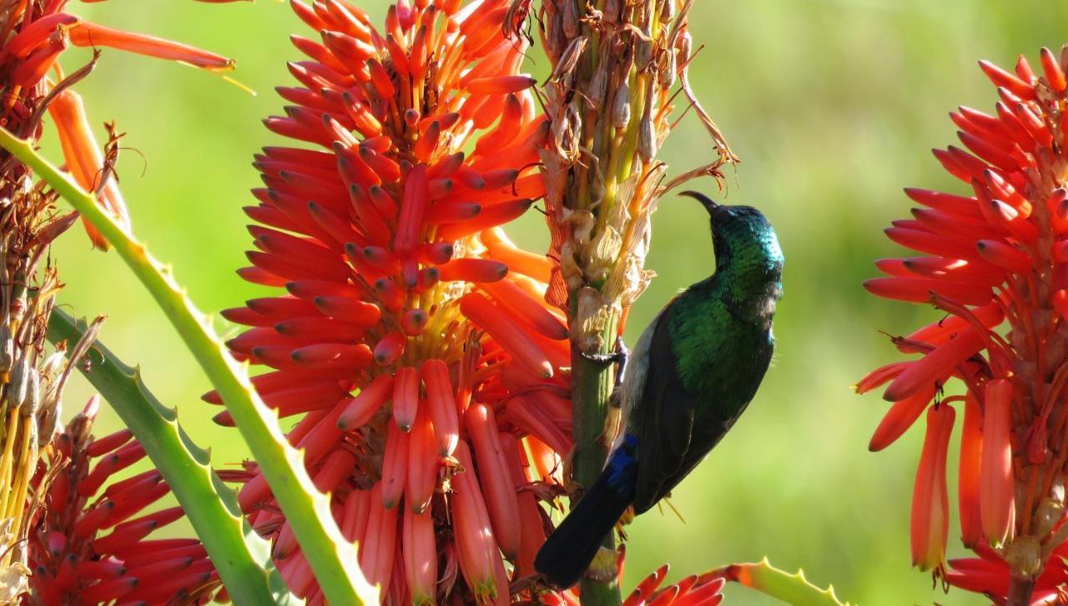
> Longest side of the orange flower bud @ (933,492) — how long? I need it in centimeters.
It measures roughly 3.7 cm.
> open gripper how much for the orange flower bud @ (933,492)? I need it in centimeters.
Roughly 0.8 cm.
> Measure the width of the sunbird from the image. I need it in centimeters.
Probably around 4.0 cm.
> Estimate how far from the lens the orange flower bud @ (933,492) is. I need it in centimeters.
It's roughly 46.1 cm from the lens.
